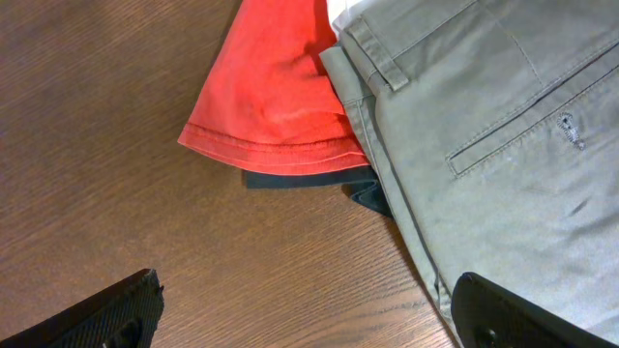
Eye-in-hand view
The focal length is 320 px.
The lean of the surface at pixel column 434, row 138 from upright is 82°.
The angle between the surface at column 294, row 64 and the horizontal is 14°.
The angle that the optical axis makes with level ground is 88°.
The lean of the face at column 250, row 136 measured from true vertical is 81°.
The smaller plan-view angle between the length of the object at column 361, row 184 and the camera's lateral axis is 11°.
